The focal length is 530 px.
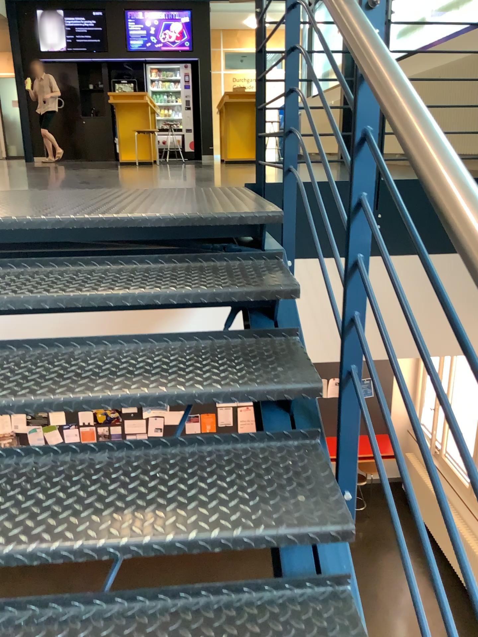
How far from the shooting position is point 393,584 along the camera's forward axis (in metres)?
1.01

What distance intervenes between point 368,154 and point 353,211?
126mm

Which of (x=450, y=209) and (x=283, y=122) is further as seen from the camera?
(x=283, y=122)

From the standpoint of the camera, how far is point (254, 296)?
5.00 feet

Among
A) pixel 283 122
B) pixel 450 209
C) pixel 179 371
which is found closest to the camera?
pixel 450 209

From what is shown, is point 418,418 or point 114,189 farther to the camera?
point 114,189

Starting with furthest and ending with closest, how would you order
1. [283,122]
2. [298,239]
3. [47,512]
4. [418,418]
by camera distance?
[283,122]
[298,239]
[47,512]
[418,418]

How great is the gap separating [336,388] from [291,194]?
756 mm

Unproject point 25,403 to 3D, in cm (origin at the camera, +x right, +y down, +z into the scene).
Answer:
(-50, 22, 125)

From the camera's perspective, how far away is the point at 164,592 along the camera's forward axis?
3.56 feet

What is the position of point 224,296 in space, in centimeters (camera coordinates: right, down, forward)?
(-4, -4, 152)

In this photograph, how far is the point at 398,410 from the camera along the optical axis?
3.25 feet

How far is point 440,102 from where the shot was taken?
2.88 meters

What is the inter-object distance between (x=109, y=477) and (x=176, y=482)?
0.15 meters

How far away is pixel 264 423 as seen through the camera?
4.46ft

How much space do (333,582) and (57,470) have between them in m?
0.66

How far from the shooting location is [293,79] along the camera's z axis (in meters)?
1.88

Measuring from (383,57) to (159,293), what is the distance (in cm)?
99

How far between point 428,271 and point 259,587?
74cm

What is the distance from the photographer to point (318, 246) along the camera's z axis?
61.8 inches

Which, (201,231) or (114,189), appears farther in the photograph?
(114,189)

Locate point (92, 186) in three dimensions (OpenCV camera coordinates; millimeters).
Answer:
(-748, -640, 2719)

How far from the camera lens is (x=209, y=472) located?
1.23 metres
